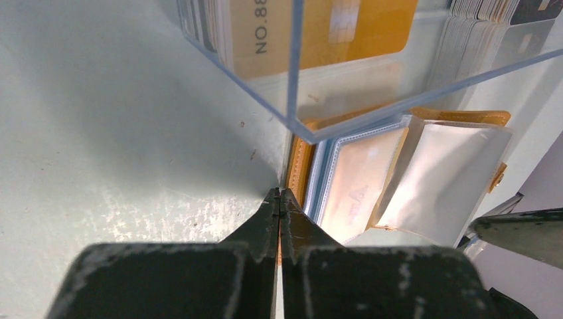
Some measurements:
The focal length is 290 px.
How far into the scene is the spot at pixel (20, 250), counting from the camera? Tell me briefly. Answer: The spot at pixel (20, 250) lies at roughly 9.5 cm from the camera.
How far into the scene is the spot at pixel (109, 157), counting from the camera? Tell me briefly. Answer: The spot at pixel (109, 157) lies at roughly 9.5 cm from the camera.
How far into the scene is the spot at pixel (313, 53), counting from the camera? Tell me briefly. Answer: The spot at pixel (313, 53) lies at roughly 6.7 cm from the camera.
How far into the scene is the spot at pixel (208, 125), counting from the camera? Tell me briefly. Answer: The spot at pixel (208, 125) lies at roughly 10.9 cm from the camera.
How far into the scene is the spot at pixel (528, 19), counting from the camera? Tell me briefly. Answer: The spot at pixel (528, 19) lies at roughly 14.0 cm from the camera.
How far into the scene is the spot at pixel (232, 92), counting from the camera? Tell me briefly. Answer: The spot at pixel (232, 92) lies at roughly 10.7 cm from the camera.
